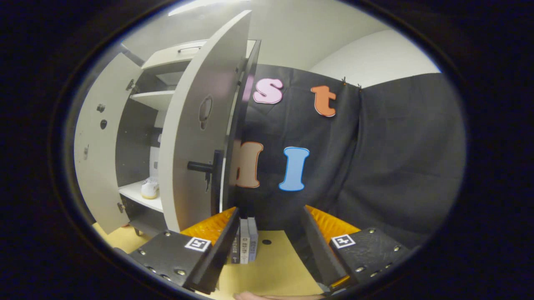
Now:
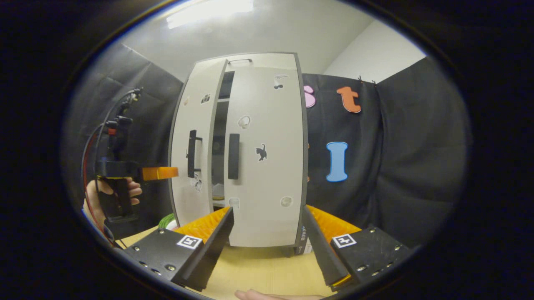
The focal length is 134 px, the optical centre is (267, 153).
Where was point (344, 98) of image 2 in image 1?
[317, 99]
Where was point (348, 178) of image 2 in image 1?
[304, 189]
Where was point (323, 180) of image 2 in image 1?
[275, 188]
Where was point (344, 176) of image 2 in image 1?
[300, 187]
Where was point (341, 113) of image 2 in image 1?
[309, 114]
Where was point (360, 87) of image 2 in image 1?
[341, 89]
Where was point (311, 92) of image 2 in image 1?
[279, 87]
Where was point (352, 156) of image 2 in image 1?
[313, 166]
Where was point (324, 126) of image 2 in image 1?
[286, 127]
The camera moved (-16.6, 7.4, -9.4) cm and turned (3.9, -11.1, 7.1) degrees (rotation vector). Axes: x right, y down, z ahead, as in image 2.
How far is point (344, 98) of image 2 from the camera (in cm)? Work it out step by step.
In image 1: (317, 99)
Lens distortion: too large to triangulate
Estimated depth ≈ 87.9 cm
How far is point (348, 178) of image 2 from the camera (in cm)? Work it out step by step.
In image 1: (304, 189)
Lens distortion: too large to triangulate
Estimated depth ≈ 86.4 cm
